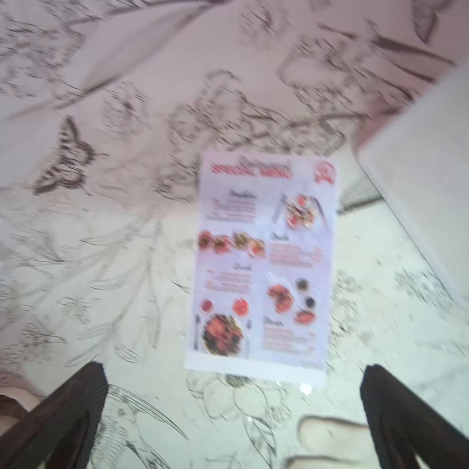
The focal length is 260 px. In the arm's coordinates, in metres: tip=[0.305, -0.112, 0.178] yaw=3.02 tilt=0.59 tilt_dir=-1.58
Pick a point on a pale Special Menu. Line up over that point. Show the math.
Pale Special Menu: pixel (261, 285)
Going straight down, the gripper lands at: (247, 304)
Error right in the picture ≈ 0.015 m
Error up in the picture ≈ 0.018 m
Picture right, in the arm's axes = (cos(yaw), sin(yaw)) = (cos(3.02), sin(3.02)) = (-0.993, 0.121)
Picture up, in the arm's axes = (-sin(yaw), cos(yaw)) = (-0.121, -0.993)
Move = error right × picture right + error up × picture up = 0.015 × (-0.993, 0.121) + 0.018 × (-0.121, -0.993) = (-0.017, -0.016) m
New position = tip + move = (0.305, -0.112) + (-0.017, -0.016) = (0.288, -0.128) m
Length of the move = √((-0.017)² + (-0.016)²) = 0.023 m
Lined up before the move (within 0.02 m)? 0.023 ≥ 0.02, so no
